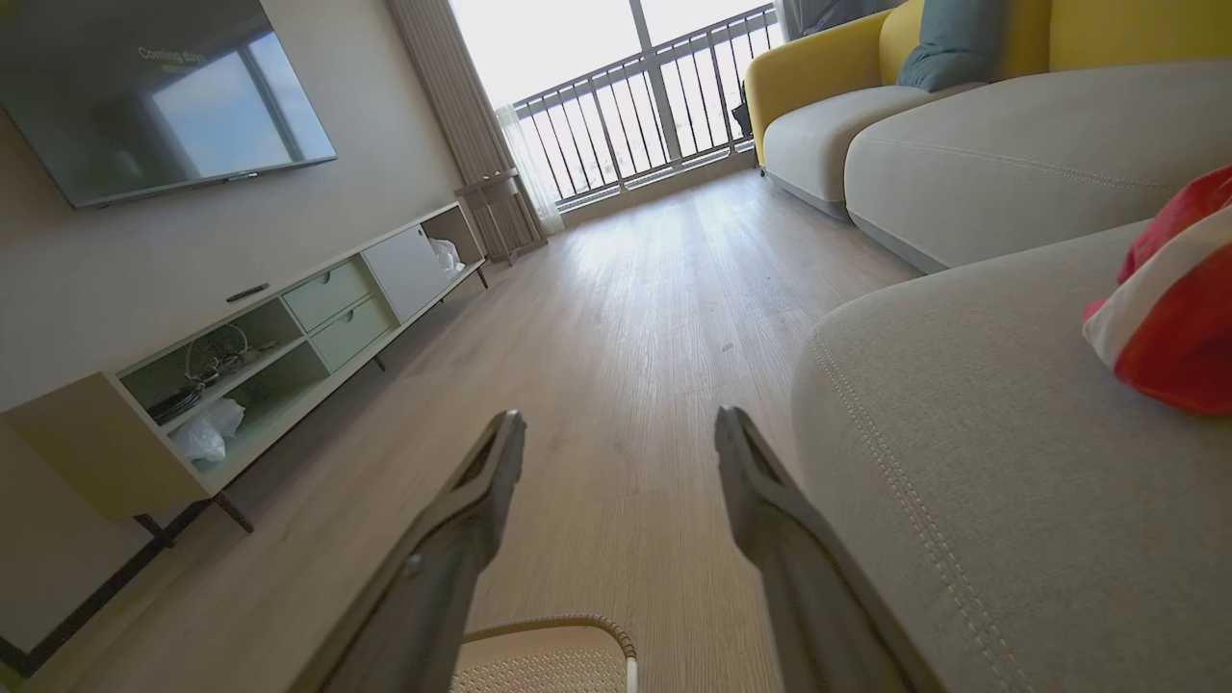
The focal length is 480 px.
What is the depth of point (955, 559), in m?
0.235
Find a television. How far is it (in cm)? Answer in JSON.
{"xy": [156, 104], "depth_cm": 138.5}
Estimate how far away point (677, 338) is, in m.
1.315
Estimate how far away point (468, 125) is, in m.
3.079
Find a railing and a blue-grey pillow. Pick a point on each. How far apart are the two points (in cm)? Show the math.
Railing: pixel (630, 123), depth ≈ 325.2 cm
Blue-grey pillow: pixel (956, 54), depth ≈ 137.9 cm
Gap across the image ≈ 111.6 cm
Depth gap = 325.2 - 137.9 = 187.3 cm
Total distance = √(gap across the image² + depth gap²) = √(111.6² + 187.3²) = 218.0 cm
